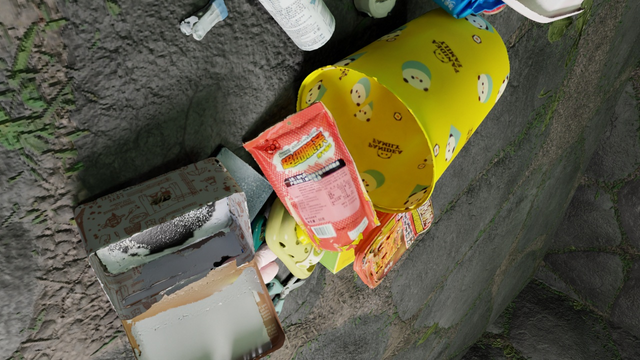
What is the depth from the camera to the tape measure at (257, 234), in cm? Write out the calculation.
Opposite edges: (259, 213), (255, 251)
True size across the line of sight ~ 5.8 cm
Apparent size = sqrt((259 - 255)**2 + (251 - 213)**2) = 38 px
Focal length ~ 460 px
Distance = focal length * true size / apparent size = 460 * 5.8 / 38 = 70.2 cm
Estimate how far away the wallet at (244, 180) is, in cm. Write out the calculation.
Opposite edges: (217, 146), (258, 213)
True size across the line of sight ~ 10.7 cm
Apparent size = sqrt((258 - 217)**2 + (213 - 146)**2) = 79 px
Distance = focal length * true size / apparent size = 460 * 10.7 / 79 = 62.3 cm
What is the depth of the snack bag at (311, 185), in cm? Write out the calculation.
Opposite edges: (278, 122), (356, 244)
True size across the line of sight ~ 20.4 cm
Apparent size = sqrt((356 - 278)**2 + (244 - 122)**2) = 145 px
Distance = focal length * true size / apparent size = 460 * 20.4 / 145 = 64.7 cm
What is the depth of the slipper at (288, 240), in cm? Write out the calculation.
Opposite edges: (268, 216), (313, 269)
True size across the line of sight ~ 11.4 cm
Apparent size = sqrt((313 - 268)**2 + (269 - 216)**2) = 70 px
Distance = focal length * true size / apparent size = 460 * 11.4 / 70 = 74.9 cm
